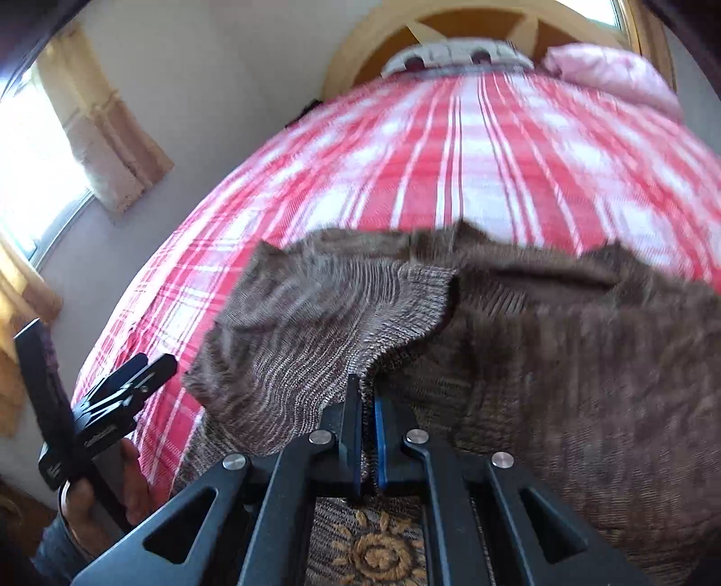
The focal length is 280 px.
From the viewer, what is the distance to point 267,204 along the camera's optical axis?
0.378 metres

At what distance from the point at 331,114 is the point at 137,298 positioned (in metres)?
0.779

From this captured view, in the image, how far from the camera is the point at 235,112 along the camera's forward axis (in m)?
1.310

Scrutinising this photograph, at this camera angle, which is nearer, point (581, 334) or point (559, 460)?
point (559, 460)

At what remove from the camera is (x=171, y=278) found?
356 mm

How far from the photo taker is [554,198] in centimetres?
20.1

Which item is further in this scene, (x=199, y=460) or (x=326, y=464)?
(x=199, y=460)

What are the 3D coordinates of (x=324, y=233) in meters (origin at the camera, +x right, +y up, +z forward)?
(-0.035, 0.067, 0.236)

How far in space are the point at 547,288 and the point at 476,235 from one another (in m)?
0.069

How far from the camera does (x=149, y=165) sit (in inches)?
35.23

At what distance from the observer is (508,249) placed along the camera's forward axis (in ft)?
0.563

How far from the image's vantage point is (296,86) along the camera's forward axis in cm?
130.9

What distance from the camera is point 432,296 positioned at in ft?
0.473

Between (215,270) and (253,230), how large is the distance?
2.88 inches

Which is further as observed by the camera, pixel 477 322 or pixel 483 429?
pixel 477 322

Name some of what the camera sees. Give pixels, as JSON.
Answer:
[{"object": "gold sun motif", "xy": [374, 549]}]

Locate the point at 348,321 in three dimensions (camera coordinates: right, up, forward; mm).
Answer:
(-10, -7, 176)

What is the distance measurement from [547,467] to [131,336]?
484 millimetres
